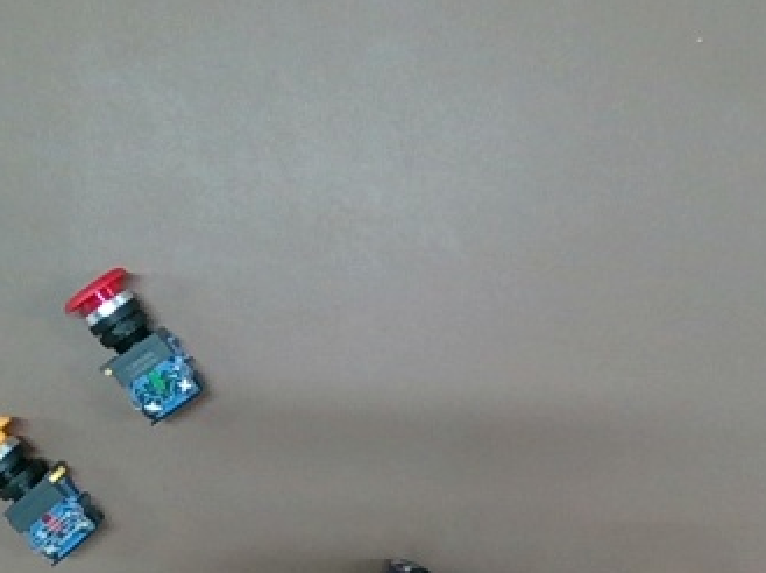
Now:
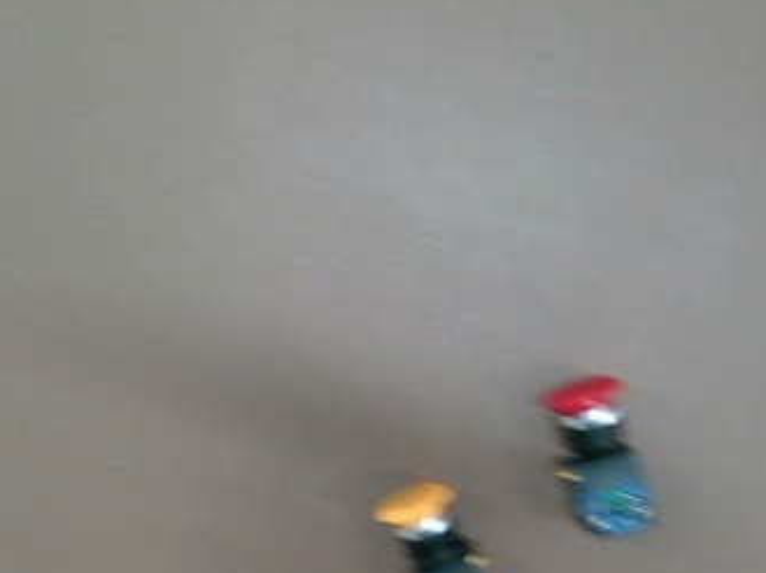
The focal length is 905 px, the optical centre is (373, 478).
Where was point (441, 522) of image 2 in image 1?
[2, 451]
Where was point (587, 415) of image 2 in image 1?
[99, 309]
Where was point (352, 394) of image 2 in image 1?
out of view
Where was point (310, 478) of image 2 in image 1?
out of view
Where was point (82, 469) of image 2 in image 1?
out of view
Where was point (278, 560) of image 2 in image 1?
out of view
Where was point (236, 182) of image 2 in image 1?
out of view
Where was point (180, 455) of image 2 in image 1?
out of view
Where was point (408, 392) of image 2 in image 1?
out of view
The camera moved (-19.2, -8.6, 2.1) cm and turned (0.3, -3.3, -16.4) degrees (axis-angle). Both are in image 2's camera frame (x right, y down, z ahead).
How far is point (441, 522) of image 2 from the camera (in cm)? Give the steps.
In image 1: (2, 451)
Lens distortion: small
Without the rotation = (2, 451) rotated by (-0.3, 3.3, 16.4) degrees = (82, 362)
Disparity in x = 82 - 441 = -359 px
Pixels from centre = 82 - 373 = -291 px
Depth = (focal length · move right - pixels from centre · move ahead) / disparity = (905 · (-19.2) - (-291) · 2.1) / (-359) = (-17376 - (-611.1)) / (-359) = -16764.9 / (-359) = 46.7 cm
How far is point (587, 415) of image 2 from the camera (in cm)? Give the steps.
In image 1: (99, 309)
Lens distortion: small
Without the rotation = (99, 309) rotated by (-0.3, 3.3, 16.4) degrees = (211, 254)
Disparity in x = 211 - 587 = -376 px
Pixels from centre = 211 - 373 = -162 px
Depth = (focal length · move right - pixels from centre · move ahead) / disparity = (905 · (-19.2) - (-162) · 2.1) / (-376) = (-17376 - (-340.2)) / (-376) = -17035.8 / (-376) = 45.3 cm
